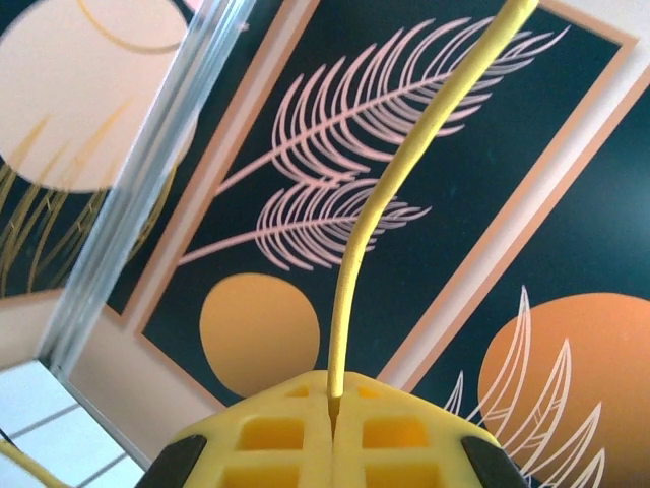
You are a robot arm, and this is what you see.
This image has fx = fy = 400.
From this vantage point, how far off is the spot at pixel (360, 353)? The range from the camera to the spot at pixel (360, 353) is 0.497 m.
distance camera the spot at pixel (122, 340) The spot at pixel (122, 340) lies at roughly 0.608 m from the camera.
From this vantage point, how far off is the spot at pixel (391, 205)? Relative to the camera, the spot at pixel (391, 205) sits at a depth of 0.467 m.
